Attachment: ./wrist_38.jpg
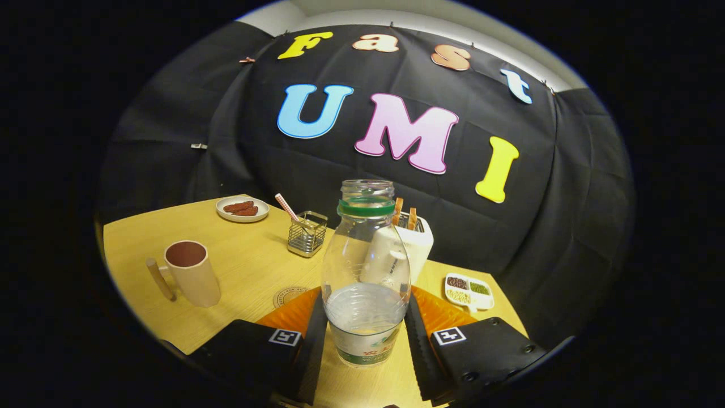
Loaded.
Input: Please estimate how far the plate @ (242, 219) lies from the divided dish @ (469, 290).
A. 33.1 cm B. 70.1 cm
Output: B. 70.1 cm
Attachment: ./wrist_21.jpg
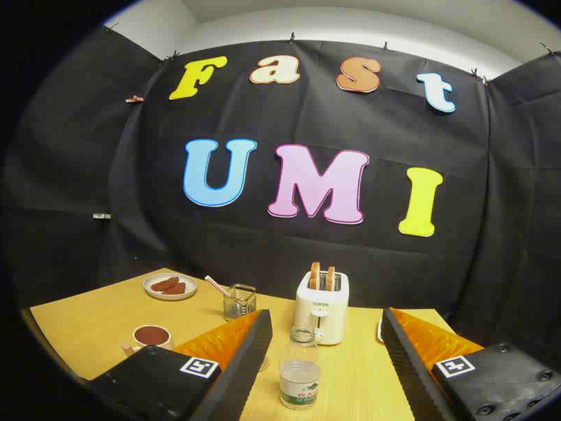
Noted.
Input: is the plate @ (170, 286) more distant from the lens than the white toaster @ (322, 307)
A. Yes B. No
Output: A. Yes
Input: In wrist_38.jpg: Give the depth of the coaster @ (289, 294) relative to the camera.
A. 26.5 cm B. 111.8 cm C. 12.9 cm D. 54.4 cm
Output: A. 26.5 cm
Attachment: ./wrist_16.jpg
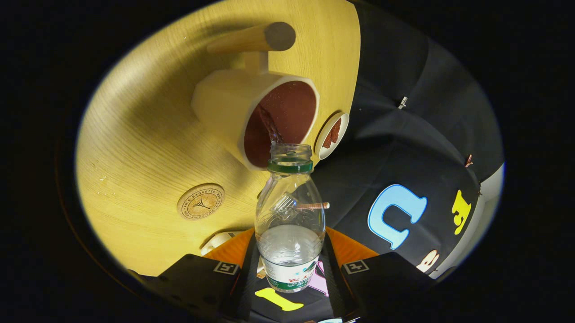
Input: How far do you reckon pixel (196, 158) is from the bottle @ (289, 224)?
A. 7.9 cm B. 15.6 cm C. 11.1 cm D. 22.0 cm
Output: B. 15.6 cm
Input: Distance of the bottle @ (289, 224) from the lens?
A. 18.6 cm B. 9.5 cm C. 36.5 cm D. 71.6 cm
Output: B. 9.5 cm
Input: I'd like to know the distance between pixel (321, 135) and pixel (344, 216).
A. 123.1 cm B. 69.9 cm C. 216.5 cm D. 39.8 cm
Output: D. 39.8 cm
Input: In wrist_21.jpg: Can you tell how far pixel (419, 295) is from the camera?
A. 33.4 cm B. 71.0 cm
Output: B. 71.0 cm
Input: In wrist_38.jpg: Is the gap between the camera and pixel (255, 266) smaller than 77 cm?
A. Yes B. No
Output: A. Yes
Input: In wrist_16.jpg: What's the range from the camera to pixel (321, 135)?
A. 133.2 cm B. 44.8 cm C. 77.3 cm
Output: B. 44.8 cm
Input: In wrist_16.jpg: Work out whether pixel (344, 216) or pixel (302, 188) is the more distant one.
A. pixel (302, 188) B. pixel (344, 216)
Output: B. pixel (344, 216)
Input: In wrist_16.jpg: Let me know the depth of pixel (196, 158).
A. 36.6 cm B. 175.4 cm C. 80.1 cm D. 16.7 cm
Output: D. 16.7 cm
